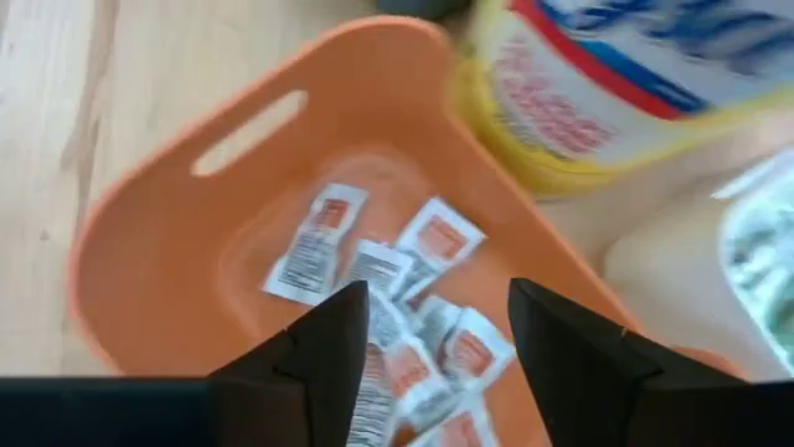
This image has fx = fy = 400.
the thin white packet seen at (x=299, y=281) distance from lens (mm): 184
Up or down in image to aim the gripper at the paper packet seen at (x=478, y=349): down
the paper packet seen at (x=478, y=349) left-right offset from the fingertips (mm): right: 28
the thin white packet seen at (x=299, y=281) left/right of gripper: left
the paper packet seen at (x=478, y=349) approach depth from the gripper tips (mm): 65
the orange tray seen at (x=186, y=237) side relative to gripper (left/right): left
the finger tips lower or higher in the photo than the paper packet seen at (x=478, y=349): higher
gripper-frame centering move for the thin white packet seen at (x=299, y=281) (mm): left: 56, then down: 33
